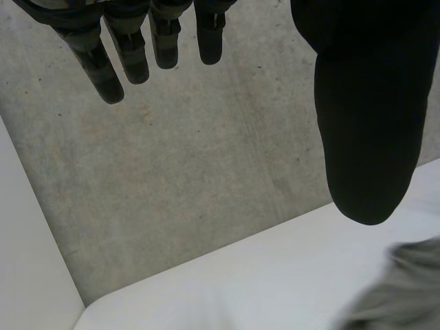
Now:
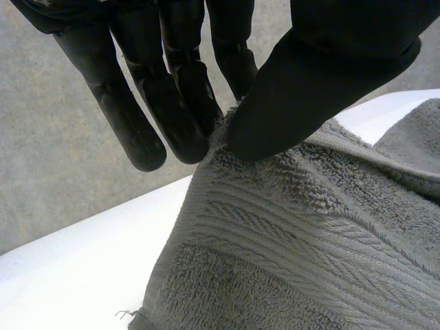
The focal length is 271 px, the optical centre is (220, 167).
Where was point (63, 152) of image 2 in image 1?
[148, 213]
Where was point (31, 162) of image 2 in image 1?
[123, 221]
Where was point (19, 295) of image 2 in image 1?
out of view
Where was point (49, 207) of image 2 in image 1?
[135, 260]
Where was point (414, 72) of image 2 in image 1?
out of view
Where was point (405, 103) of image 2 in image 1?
out of view
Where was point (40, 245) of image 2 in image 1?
[127, 294]
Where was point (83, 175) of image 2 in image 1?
[163, 233]
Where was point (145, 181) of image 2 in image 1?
[214, 239]
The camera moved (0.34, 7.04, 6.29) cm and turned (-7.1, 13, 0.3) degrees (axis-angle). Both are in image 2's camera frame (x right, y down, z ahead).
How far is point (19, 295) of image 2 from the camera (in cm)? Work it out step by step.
Match in image 1: out of view, so can't triangulate
Estimated depth ≈ 39.2 cm
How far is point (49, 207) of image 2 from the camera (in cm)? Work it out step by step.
Match in image 1: (135, 260)
Lens distortion: small
Without the rotation = (135, 260) rotated by (7.1, -13, -0.3) degrees = (66, 232)
Disparity in y = 232 − 207 = 25 px
Pixels from centre = 232 − 167 = 65 px
Depth = (focal length × move down − pixels from centre × move ahead) ÷ disparity = (271 × 7.04 − 65 × 6.29) ÷ 25 = (1907.84 − 408.85) ÷ 25 = 1498.99 ÷ 25 = 60.0 cm
